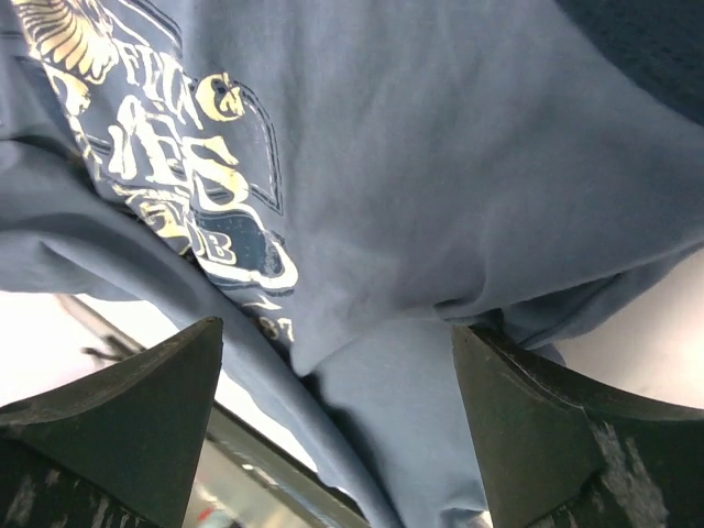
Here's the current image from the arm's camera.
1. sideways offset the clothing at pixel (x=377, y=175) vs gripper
Right 1.3 cm
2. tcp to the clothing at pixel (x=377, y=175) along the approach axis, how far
2.4 cm
